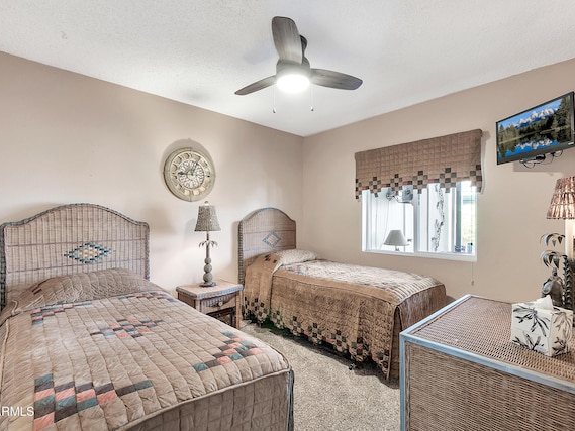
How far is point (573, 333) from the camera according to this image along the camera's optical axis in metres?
1.34

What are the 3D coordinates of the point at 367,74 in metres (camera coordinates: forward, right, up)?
(2.52, 0.69, 1.23)

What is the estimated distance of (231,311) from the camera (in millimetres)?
2961

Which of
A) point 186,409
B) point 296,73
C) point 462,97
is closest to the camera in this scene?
point 186,409

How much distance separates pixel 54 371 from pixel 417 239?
327cm

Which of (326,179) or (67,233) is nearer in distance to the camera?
(67,233)

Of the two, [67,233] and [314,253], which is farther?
[314,253]

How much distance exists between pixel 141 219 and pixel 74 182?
640 mm

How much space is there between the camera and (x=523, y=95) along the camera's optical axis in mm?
2543

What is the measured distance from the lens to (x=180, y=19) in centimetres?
182

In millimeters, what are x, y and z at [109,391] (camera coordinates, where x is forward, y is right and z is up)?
(1050, -651, -643)

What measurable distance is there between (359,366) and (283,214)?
2.23m

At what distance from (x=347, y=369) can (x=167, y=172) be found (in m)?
2.55

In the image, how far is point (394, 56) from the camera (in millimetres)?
2233

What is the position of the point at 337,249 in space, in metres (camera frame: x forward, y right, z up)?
(4.03, 0.69, -0.48)

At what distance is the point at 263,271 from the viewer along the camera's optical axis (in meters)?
3.43

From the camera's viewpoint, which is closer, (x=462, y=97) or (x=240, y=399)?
(x=240, y=399)

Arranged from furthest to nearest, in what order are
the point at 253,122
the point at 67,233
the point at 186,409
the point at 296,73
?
the point at 253,122 → the point at 67,233 → the point at 296,73 → the point at 186,409

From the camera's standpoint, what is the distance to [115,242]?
265 cm

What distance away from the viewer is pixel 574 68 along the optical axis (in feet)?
7.54

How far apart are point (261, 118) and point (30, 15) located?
2.27 metres

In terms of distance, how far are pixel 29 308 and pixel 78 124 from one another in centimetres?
154

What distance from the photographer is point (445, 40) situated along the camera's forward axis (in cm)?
205
